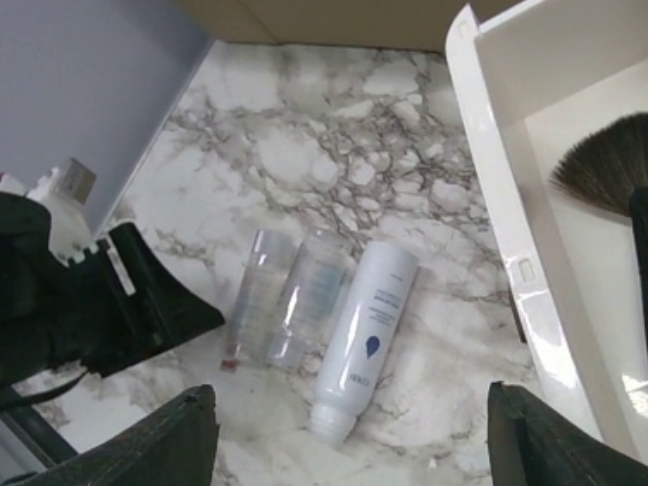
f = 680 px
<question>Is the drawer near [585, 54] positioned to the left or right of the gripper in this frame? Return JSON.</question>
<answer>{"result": "right"}</answer>
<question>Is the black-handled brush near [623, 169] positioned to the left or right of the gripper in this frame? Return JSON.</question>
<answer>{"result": "right"}</answer>
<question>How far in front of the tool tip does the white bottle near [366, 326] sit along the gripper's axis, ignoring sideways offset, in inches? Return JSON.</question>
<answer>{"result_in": 9.2}</answer>
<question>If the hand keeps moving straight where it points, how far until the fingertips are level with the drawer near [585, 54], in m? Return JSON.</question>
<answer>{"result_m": 0.214}</answer>
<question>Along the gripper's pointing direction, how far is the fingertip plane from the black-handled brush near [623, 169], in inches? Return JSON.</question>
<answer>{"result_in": 6.3}</answer>
